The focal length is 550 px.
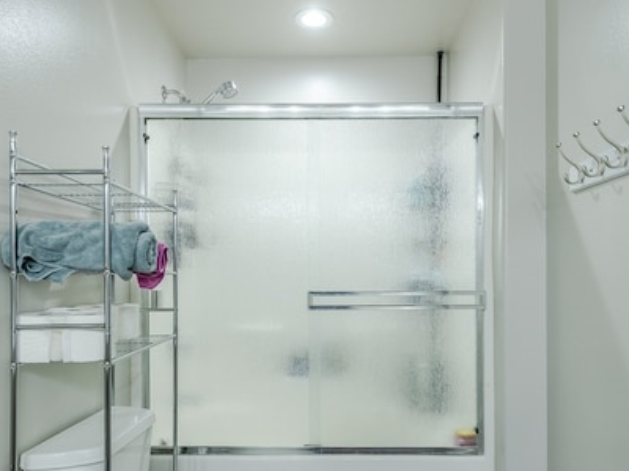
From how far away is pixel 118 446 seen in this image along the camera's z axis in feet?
4.89

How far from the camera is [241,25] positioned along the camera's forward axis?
2.79 metres

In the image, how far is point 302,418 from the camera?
2202 millimetres

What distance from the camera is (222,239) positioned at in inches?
89.0

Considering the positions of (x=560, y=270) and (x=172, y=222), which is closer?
(x=560, y=270)

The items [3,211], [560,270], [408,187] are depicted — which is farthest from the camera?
[408,187]

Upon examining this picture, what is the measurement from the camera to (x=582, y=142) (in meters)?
1.78

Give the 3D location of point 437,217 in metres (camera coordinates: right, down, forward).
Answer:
(0.51, -0.07, 2.25)

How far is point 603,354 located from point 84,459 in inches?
59.0

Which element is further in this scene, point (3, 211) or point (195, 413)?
point (195, 413)

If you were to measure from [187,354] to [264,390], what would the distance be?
350 millimetres

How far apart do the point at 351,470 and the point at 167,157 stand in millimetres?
1483

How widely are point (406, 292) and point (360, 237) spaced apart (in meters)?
0.29

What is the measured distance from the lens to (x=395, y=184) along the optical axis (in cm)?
226

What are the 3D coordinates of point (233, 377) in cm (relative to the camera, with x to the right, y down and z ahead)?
(-33, 59, 222)

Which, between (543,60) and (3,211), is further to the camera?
(543,60)

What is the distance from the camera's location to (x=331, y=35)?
289 centimetres

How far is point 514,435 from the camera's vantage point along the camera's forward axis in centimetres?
199

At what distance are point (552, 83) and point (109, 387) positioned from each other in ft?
5.84

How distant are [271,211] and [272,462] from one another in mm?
1023

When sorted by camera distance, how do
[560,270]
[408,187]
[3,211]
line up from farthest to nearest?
[408,187]
[560,270]
[3,211]

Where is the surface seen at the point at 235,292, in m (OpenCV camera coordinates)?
(-0.33, 0.24, 2.24)

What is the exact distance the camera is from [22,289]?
144 centimetres
